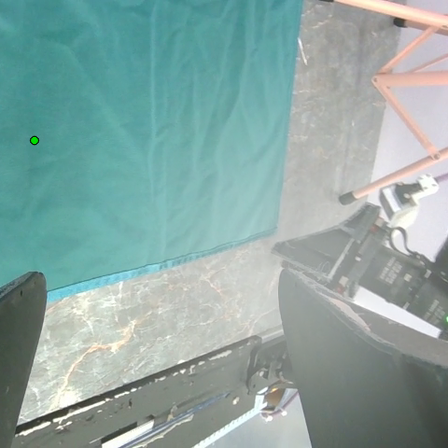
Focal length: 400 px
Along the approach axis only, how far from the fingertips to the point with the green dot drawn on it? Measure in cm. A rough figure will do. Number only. 14
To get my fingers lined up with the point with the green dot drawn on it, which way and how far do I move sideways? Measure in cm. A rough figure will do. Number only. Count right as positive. -9
